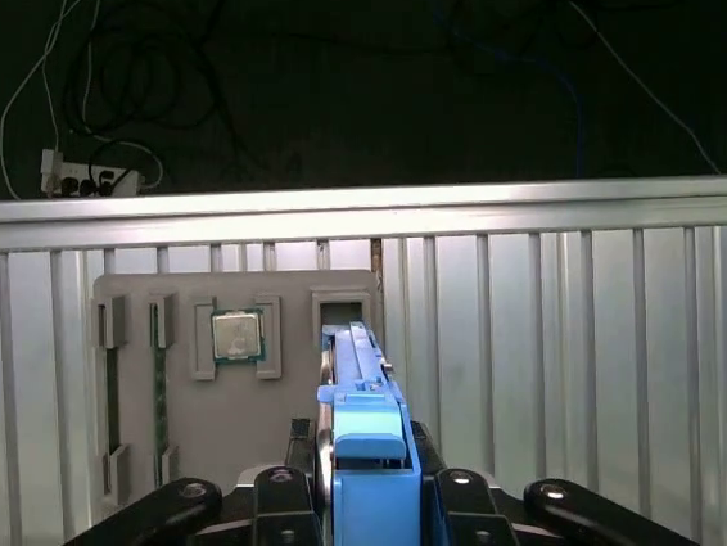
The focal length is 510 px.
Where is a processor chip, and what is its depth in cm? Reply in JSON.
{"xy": [236, 335], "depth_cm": 35.7}
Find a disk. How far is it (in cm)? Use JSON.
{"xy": [367, 411], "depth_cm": 12.7}
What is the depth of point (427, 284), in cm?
38.0
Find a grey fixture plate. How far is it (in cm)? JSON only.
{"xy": [251, 422], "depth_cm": 37.1}
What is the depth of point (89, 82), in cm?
119.7
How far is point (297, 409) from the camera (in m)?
0.370
